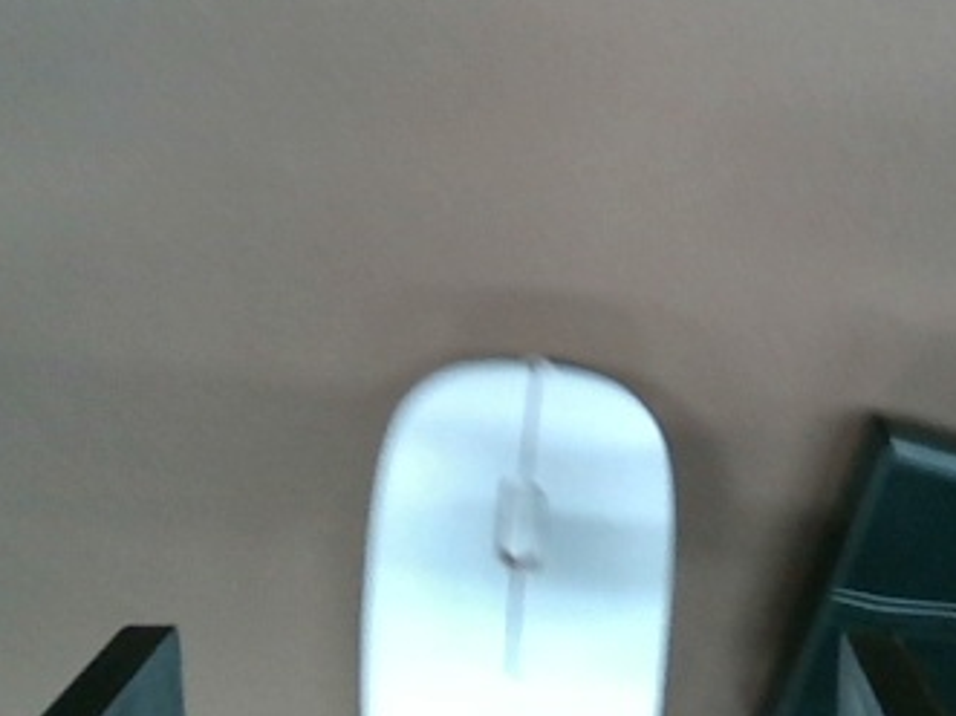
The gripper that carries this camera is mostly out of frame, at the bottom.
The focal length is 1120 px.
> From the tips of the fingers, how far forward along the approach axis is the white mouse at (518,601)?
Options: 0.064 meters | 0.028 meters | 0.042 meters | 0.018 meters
0.042 meters
